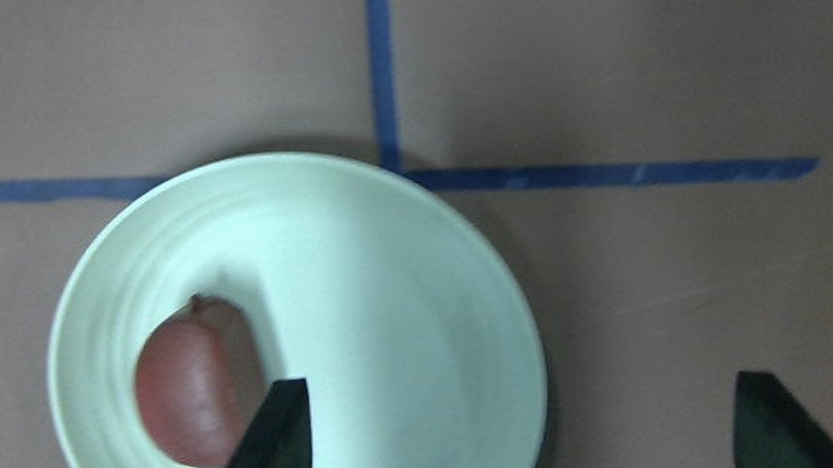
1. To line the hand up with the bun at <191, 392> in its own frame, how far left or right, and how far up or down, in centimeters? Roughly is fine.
12 centimeters left; 5 centimeters down.
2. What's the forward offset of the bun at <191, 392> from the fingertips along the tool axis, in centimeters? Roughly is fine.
Around 10 centimeters.
